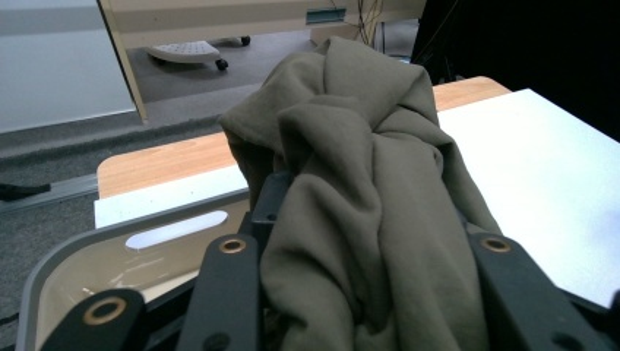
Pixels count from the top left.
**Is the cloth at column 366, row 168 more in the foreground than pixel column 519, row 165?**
yes

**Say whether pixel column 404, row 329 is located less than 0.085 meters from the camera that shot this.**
yes

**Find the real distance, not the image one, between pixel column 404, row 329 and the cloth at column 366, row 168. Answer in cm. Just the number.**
3.6

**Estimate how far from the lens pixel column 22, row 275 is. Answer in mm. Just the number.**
917

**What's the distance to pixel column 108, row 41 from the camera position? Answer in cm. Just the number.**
114.4

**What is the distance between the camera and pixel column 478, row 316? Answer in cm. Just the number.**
6.1

